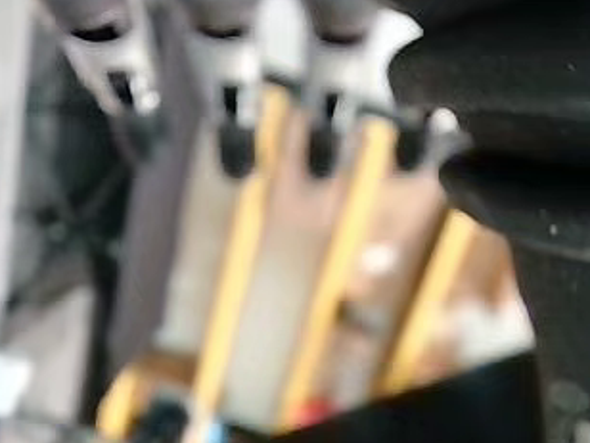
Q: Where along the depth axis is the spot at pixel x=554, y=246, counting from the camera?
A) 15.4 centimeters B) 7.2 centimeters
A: B)
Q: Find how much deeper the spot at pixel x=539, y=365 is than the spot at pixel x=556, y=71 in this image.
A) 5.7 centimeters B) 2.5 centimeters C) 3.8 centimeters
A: C)
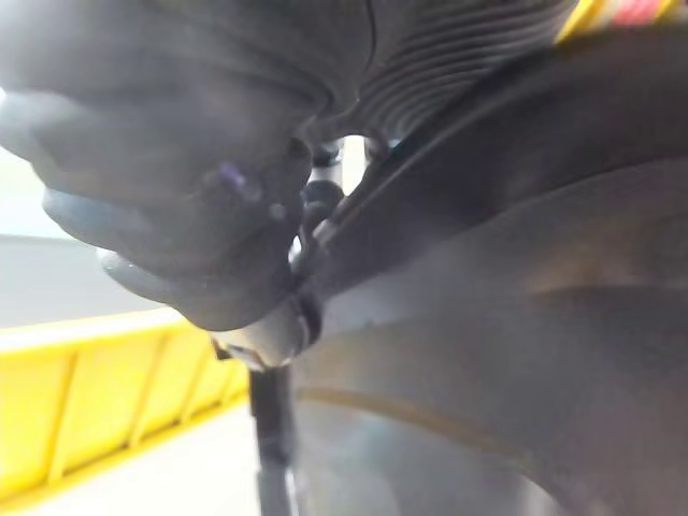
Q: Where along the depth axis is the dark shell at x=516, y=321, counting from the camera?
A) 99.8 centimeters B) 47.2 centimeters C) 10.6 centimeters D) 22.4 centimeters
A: C)
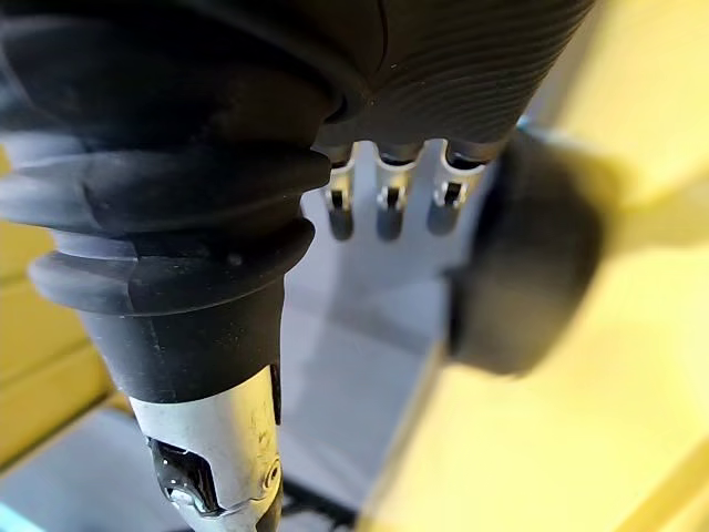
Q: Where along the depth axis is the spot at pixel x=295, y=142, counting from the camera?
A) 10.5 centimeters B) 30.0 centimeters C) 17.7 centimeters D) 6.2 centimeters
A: D)
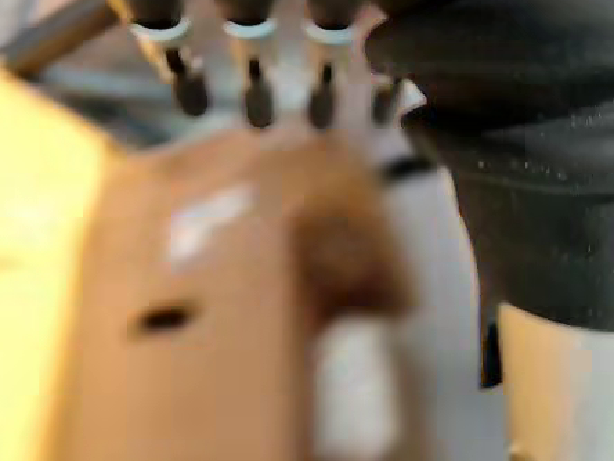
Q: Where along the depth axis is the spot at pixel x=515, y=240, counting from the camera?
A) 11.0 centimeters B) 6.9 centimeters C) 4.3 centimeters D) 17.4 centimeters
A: B)
